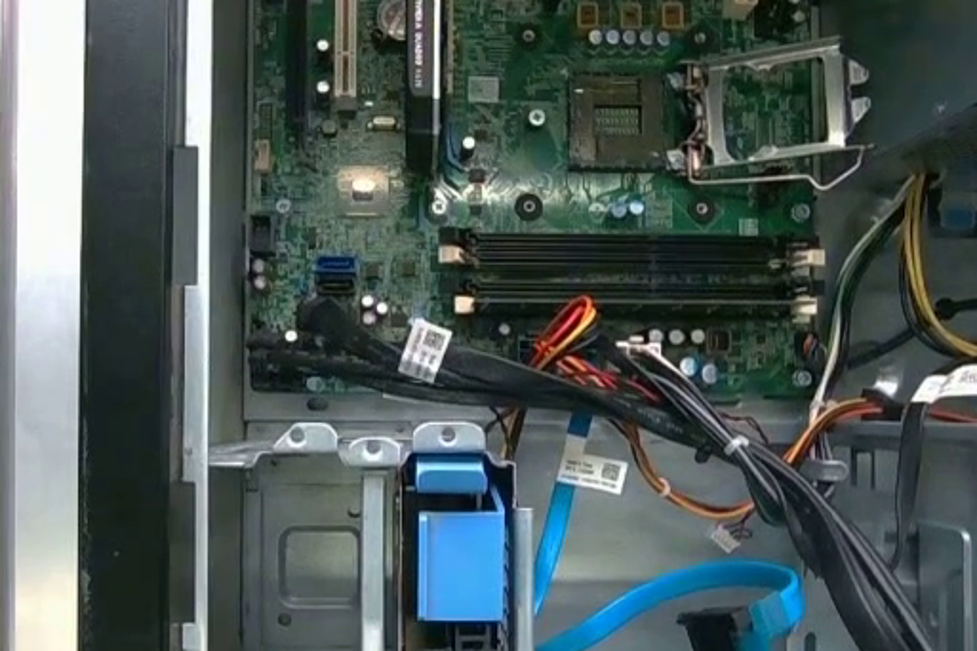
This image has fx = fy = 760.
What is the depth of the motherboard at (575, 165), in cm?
32.1
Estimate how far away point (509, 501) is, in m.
0.194
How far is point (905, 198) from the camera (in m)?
0.314
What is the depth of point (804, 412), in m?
0.330
